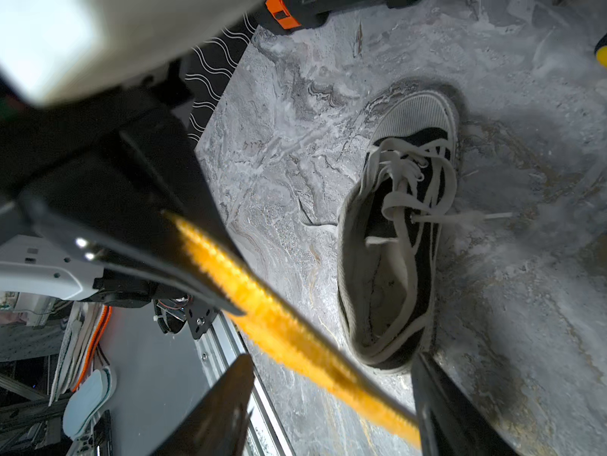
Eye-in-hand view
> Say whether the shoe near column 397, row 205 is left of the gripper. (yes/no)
No.
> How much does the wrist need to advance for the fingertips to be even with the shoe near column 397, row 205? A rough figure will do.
About 10 centimeters.
